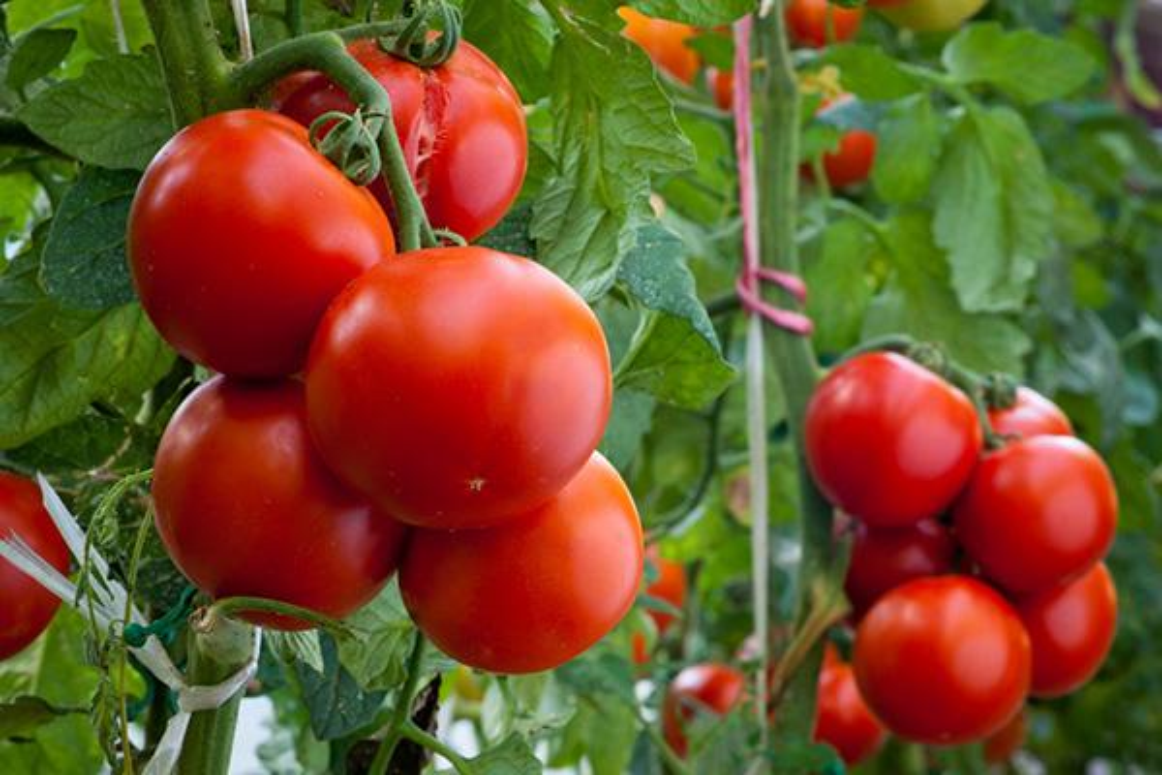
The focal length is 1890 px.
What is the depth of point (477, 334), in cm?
43.2
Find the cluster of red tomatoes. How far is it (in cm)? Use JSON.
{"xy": [384, 378], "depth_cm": 43.0}
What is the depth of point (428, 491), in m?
0.436
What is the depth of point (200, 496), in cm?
45.5
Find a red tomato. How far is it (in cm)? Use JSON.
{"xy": [458, 388], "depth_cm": 43.0}
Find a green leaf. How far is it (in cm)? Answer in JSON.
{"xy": [601, 154], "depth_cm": 52.7}
